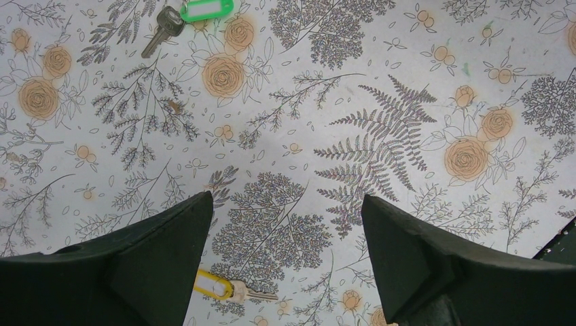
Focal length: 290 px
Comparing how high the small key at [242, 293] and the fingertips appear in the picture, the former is lower.
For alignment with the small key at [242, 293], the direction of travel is left.
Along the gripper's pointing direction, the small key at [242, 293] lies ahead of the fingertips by 0.8 centimetres.
